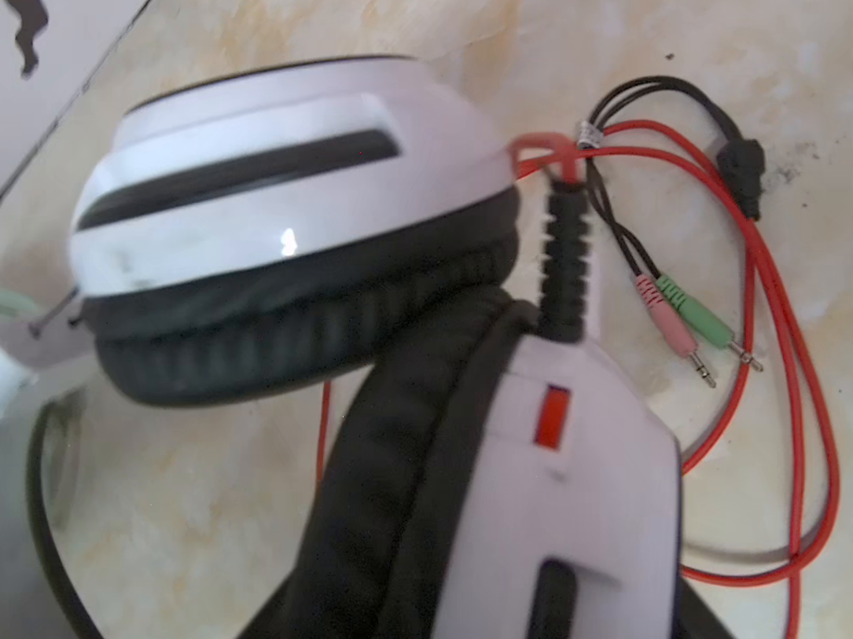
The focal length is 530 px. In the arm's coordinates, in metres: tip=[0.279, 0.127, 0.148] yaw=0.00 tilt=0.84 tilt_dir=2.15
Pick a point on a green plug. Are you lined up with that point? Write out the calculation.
Green plug: at (711, 327)
Where the gripper would land if lowered straight down: (471, 587)
Gap right in the image ≈ 0.028 m
Gap up in the image ≈ 0.056 m
Image right, in the arm's axes = (cos(yaw), sin(yaw)) = (cos(0.00), sin(0.00)) = (1.000, 0.000)
Image up, in the arm's axes = (-sin(yaw), cos(yaw)) = (0.000, 1.000)
Move = gap right × image right + gap up × image up = 0.028 × (1.000, 0.000) + 0.056 × (0.000, 1.000) = (0.028, 0.056) m
Target = tip + move = (0.279, 0.127) + (0.028, 0.056) = (0.307, 0.183) m
Length of the move = √(0.028² + 0.056²) = 0.063 m
Lined up (within 0.02 m)? 0.063 ≥ 0.02, so no
